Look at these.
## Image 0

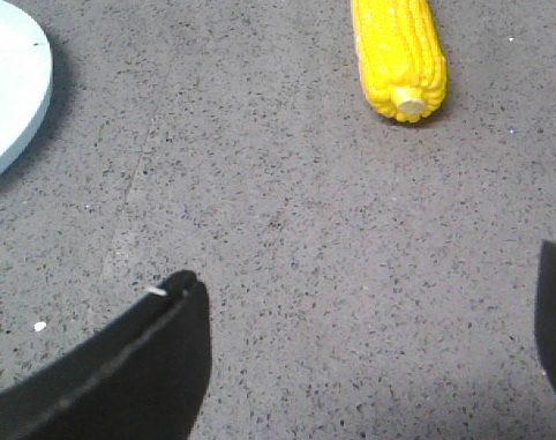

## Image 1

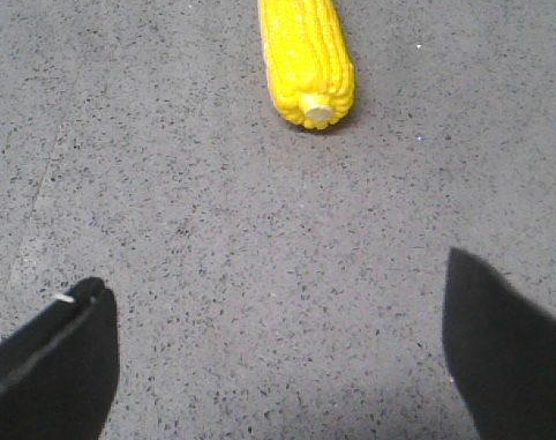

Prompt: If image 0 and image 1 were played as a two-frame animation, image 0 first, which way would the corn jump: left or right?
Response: Left

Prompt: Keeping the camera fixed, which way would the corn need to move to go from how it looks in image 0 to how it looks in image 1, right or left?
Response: Left

